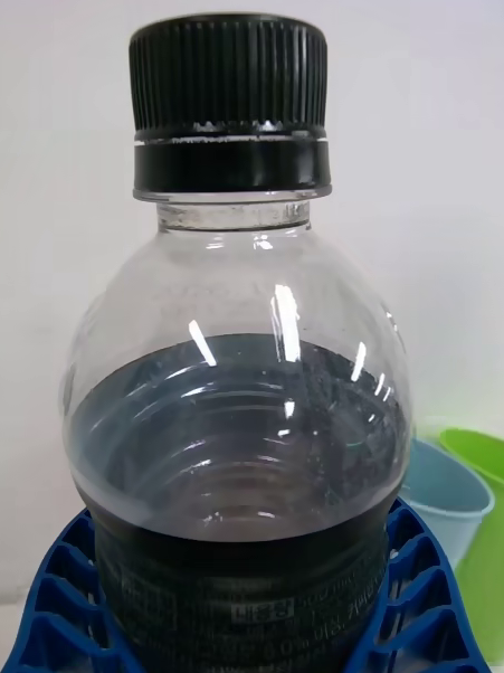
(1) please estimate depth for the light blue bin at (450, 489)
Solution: 44.9 cm
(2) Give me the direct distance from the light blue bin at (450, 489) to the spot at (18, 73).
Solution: 52.5 cm
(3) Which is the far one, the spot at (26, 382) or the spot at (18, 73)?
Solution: the spot at (26, 382)
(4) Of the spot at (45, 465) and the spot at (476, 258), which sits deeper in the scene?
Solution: the spot at (476, 258)
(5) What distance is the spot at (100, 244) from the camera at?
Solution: 36.3 cm
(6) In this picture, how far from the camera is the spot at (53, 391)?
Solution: 38.3 cm
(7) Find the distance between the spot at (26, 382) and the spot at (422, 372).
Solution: 43.2 cm
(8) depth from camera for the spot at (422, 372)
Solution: 53.3 cm
